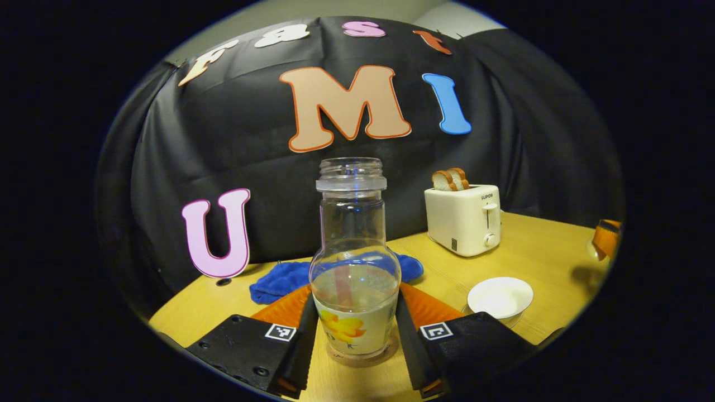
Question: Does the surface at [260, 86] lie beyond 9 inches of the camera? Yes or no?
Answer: Yes.

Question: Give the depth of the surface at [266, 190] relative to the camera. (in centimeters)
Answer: Estimated at 48.9 centimeters.

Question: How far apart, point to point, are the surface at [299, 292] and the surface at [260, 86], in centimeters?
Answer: ~66.9 centimeters

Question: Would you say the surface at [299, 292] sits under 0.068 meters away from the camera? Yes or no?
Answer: No.

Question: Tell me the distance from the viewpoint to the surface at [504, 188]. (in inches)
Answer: It's 26.0 inches away.

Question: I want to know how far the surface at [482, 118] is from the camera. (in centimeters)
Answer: Roughly 57.9 centimeters from the viewpoint.

